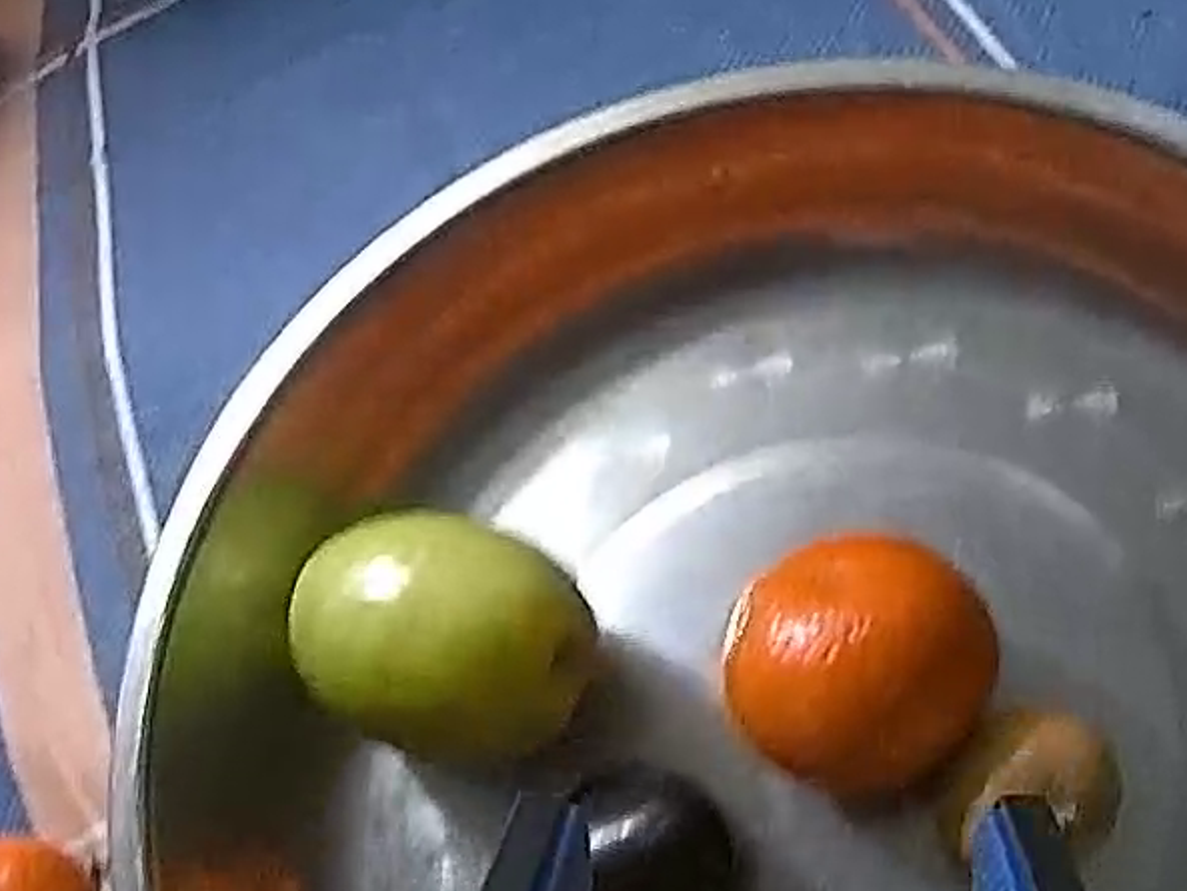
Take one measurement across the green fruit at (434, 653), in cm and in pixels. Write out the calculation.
Actual span ≈ 3.6 cm
Opposite edges: (397, 743), (487, 527)
Span in pixels = √((487 − 397)² + (743 − 527)²) = 234 px
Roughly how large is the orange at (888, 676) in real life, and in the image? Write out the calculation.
Actual span ≈ 3.8 cm
Opposite edges: (743, 598), (976, 723)
Span in pixels = √((976 − 743)² + (723 − 598)²) = 264 px
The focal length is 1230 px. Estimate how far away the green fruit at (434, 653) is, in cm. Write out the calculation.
Distance from the camera = focal length × actual span / span in pixels = 1230 × 3.6 / 234 = 18.9 cm
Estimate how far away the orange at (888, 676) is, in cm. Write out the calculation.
Distance from the camera = focal length × actual span / span in pixels = 1230 × 3.8 / 264 = 17.7 cm
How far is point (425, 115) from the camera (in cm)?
26.0
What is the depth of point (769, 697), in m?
0.171
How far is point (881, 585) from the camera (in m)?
0.170
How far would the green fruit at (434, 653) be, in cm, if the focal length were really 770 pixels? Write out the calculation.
Distance from the camera = focal length × actual span / span in pixels = 770 × 3.6 / 234 = 11.8 cm
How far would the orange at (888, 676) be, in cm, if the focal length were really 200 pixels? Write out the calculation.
Distance from the camera = focal length × actual span / span in pixels = 200 × 3.8 / 264 = 2.9 cm
